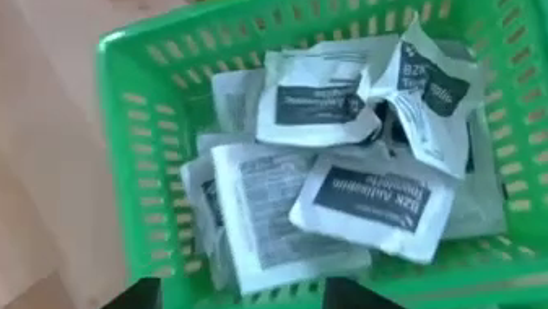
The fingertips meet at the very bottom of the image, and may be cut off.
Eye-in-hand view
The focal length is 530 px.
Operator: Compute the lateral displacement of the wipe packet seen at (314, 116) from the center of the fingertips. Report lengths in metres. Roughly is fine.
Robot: Right: 0.03 metres.
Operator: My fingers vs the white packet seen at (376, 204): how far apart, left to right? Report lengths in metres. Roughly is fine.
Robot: Right: 0.05 metres.
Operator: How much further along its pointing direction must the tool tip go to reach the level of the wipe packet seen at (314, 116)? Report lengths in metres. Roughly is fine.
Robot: ~0.10 metres.
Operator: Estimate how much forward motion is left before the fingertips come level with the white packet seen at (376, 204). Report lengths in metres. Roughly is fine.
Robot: ~0.08 metres.
